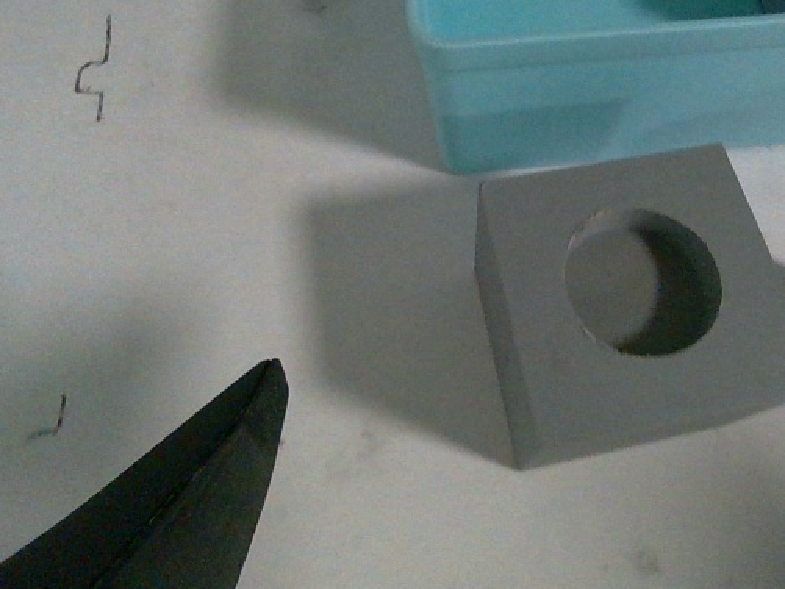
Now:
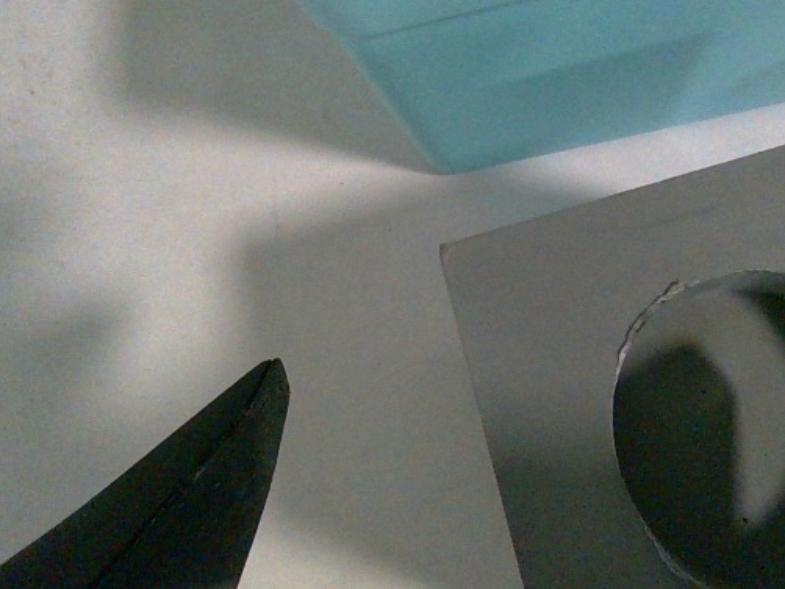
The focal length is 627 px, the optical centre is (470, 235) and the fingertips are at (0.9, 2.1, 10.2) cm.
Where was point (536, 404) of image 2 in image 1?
[527, 258]
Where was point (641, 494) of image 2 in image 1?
[576, 305]
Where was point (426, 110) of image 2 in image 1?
[461, 123]
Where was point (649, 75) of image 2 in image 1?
[594, 119]
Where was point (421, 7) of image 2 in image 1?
[483, 60]
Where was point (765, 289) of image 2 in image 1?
[644, 227]
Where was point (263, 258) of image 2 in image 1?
[323, 214]
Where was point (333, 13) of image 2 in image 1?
[441, 57]
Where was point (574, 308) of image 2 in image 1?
[548, 216]
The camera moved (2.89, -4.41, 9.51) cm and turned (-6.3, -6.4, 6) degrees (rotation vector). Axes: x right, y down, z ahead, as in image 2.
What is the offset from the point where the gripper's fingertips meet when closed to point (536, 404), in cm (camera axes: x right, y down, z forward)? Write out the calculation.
In image 1: (527, 258)
Lens distortion: small
With the camera's turn undone = (527, 258) rotated by (6.3, 6.4, -6) degrees = (597, 179)
Parallax in y = 179 − 404 = -225 px
Pixels from centre = 179 − 235 = -56 px
Depth = (focal length × move down − pixels from centre × move ahead) / parallax = (627 × (-4.41) − (-56) × 9.51) / (-225) = (-2765.07 − (-532.56)) / (-225) = -2232.51 / (-225) = 9.9 cm
Right of the camera = (x − centre x) × depth / focal length = (536 − 470) × 9.9 / 627 = 1.0 cm
Down from the camera = (y − centre y) × depth / focal length = (404 − 235) × 9.9 / 627 = 2.7 cm
Offset = (right, down, depth) − fingertips = (1.0, 2.7, 9.9) − (0.9, 2.1, 10.2) = (0.1, 0.6, -0.3) cm
Between the fingers? yes
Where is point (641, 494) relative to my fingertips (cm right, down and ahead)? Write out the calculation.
In image 1: (576, 305)
Lens distortion: small
With the camera's turn undone = (576, 305) rotated by (6.3, 6.4, -6) degrees = (652, 221)
Parallax in y = 221 − 494 = -273 px
Pixels from centre = 221 − 235 = -14 px
Depth = (focal length × move down − pixels from centre × move ahead) / parallax = (627 × (-4.41) − (-14) × 9.51) / (-273) = (-2765.07 − (-133.14)) / (-273) = -2631.93 / (-273) = 9.6 cm
Right of the camera = (x − centre x) × depth / focal length = (641 − 470) × 9.6 / 627 = 2.6 cm
Down from the camera = (y − centre y) × depth / focal length = (494 − 235) × 9.6 / 627 = 4.0 cm
Offset = (right, down, depth) − fingertips = (2.6, 4.0, 9.6) − (0.9, 2.1, 10.2) = (1.7, 1.9, -0.6) cm
Between the fingers? maybe
